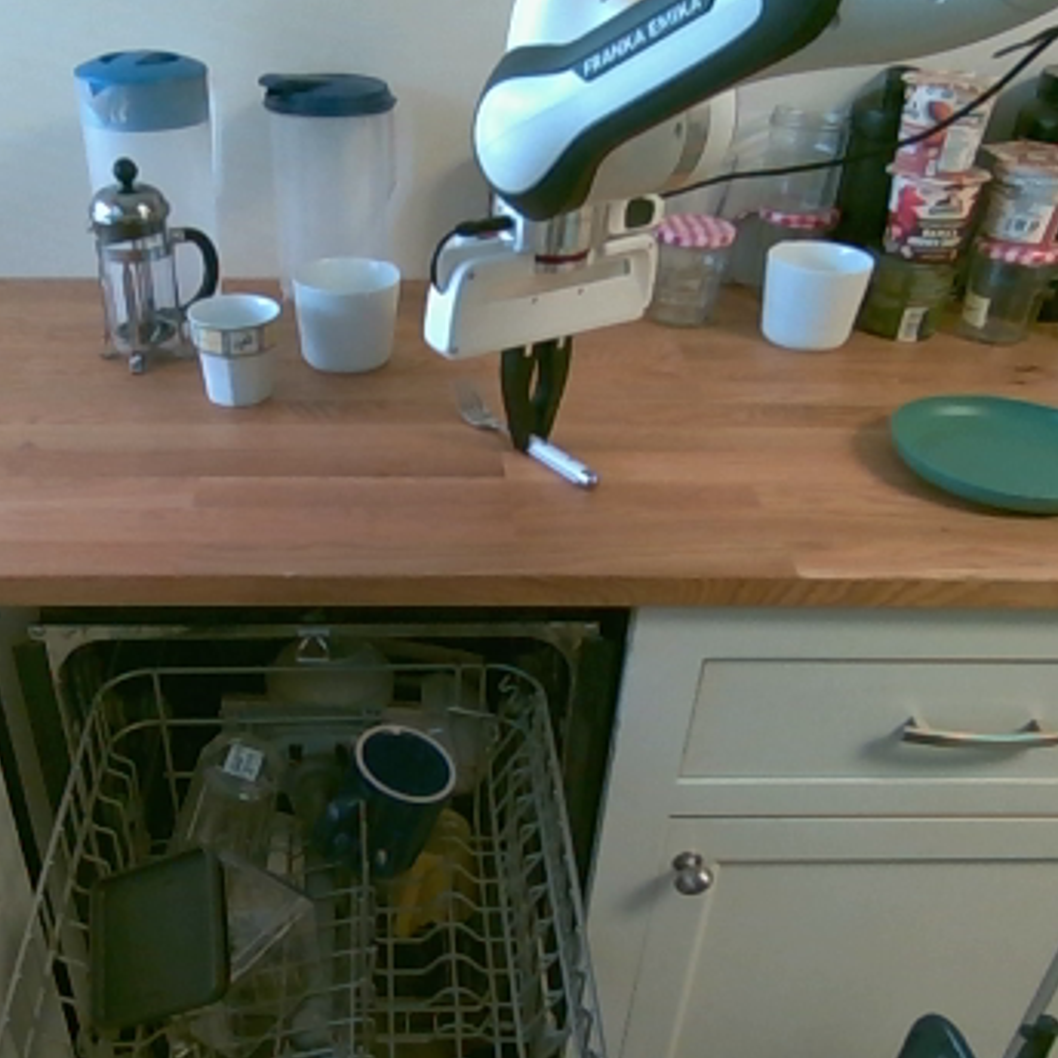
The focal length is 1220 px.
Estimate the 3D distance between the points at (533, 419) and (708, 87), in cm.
36.9
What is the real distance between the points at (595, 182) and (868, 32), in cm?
17.9
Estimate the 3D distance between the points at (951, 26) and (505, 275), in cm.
35.6
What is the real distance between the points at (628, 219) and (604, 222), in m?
0.030
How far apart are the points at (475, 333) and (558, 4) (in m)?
0.219
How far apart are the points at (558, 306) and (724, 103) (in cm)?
19.9
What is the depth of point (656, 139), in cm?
75.3
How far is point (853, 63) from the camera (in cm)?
62.9
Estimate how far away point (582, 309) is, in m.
0.953
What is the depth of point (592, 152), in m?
0.710
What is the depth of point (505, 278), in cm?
90.1
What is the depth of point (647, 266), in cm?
95.7
